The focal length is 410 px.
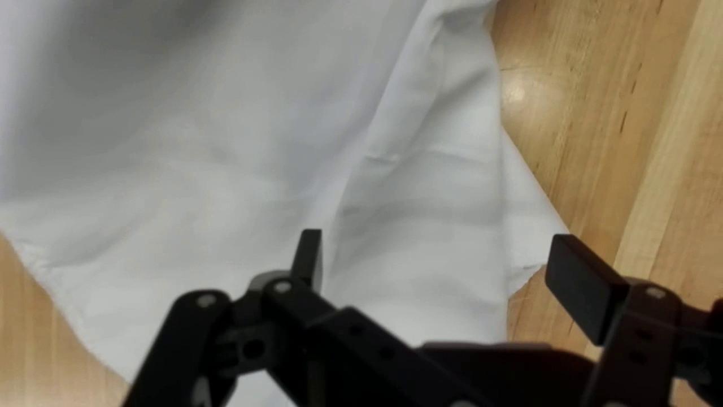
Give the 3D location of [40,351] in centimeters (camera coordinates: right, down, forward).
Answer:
(-15.5, 7.1, 20.0)

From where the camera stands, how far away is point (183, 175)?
18.7cm

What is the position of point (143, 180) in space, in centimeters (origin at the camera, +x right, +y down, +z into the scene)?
(-9.8, -1.1, 18.5)

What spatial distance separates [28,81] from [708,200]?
0.347 metres

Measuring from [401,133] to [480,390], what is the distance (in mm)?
125

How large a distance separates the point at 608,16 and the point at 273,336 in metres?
0.215

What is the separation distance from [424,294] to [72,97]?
175 mm

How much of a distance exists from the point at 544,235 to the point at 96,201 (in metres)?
0.209

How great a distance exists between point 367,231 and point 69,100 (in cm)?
13.8

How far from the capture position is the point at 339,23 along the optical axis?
17.6 centimetres

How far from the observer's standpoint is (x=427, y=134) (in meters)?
0.186

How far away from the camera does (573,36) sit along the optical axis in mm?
204

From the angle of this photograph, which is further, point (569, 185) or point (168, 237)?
point (569, 185)

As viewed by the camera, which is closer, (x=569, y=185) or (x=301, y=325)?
(x=301, y=325)

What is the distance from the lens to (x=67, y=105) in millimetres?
172

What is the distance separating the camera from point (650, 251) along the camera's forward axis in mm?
244

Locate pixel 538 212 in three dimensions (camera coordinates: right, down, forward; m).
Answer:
(0.086, 0.005, 0.202)

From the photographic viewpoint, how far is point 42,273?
19.0 cm

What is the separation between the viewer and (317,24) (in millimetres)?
176

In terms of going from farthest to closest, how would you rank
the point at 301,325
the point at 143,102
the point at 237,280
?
1. the point at 237,280
2. the point at 143,102
3. the point at 301,325

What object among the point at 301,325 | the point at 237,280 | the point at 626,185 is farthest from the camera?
the point at 626,185

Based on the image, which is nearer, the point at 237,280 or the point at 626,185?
the point at 237,280

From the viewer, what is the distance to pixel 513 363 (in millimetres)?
89
